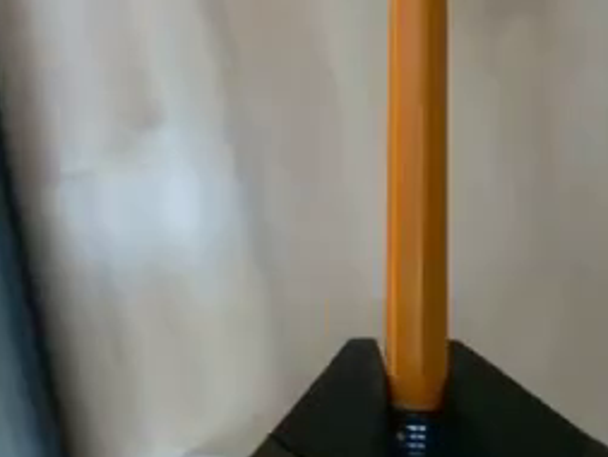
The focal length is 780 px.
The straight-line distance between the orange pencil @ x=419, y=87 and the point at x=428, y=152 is 0.3 inches.
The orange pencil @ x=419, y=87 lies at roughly 3.3 inches from the camera.
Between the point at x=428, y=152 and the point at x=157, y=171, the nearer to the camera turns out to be the point at x=428, y=152.
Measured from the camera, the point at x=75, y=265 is 14.5 inches away.
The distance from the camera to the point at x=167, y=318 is 13.3 inches.
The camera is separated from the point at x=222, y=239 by 12.4 inches.
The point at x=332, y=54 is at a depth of 10.9 inches.
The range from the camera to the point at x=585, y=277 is 9.2 inches.
